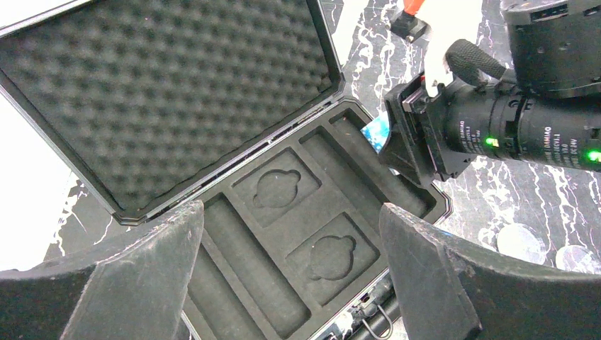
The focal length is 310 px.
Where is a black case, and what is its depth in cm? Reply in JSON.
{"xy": [168, 90], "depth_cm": 33.8}
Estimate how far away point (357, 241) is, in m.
0.368
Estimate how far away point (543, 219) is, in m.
0.446
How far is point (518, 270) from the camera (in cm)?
6.8
